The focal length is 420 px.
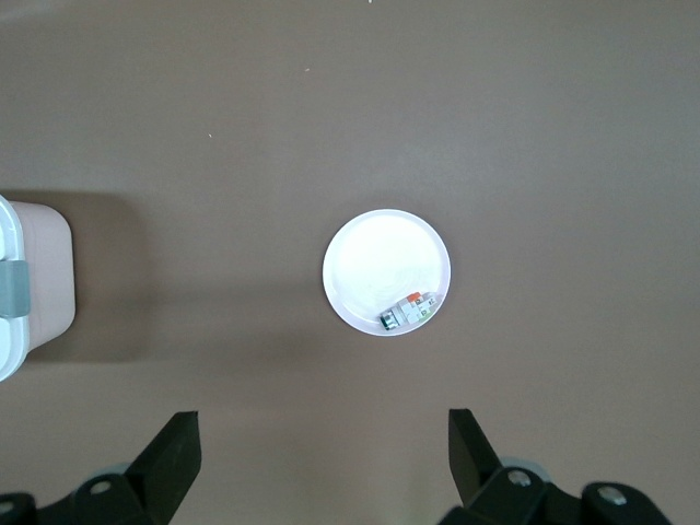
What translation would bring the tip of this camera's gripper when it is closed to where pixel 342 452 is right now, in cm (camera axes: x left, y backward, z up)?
(0.4, -49.8, -23.5)

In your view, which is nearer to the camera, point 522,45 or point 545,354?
point 522,45

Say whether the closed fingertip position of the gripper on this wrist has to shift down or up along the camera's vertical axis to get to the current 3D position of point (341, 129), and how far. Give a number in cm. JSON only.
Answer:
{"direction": "up", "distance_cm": 25.4}

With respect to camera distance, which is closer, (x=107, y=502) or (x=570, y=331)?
(x=107, y=502)

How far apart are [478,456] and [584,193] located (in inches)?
24.03

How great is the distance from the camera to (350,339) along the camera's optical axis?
0.64 metres

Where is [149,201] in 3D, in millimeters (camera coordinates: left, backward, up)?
(300, -622, 92)

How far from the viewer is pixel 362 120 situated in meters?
0.61

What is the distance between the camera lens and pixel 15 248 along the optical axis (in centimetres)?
48.0

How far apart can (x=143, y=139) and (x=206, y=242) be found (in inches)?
6.82

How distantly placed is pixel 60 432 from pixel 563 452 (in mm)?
792

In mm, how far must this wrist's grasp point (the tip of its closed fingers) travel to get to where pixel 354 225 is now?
466

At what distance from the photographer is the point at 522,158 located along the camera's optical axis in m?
0.61

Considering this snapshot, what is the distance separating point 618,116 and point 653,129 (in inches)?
2.17

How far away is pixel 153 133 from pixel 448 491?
0.71m

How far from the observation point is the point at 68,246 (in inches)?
23.97

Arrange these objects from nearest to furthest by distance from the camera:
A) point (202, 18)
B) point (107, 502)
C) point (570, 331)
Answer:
point (107, 502), point (202, 18), point (570, 331)

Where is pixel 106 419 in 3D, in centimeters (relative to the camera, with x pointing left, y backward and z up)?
(38.4, -65.6, -24.3)

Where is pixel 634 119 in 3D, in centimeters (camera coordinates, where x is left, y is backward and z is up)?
(-41.0, -60.8, 21.0)

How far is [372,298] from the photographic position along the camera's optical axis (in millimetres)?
633

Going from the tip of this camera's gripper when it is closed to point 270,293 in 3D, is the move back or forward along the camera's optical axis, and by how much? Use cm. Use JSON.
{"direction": "forward", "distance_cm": 47.2}

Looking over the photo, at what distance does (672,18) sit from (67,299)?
94.8 centimetres

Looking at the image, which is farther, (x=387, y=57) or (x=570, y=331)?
(x=570, y=331)

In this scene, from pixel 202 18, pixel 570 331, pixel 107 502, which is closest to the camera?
pixel 107 502

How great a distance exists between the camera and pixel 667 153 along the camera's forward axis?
0.61 meters

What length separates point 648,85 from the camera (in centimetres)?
60.3

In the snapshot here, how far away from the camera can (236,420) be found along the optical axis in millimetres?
656
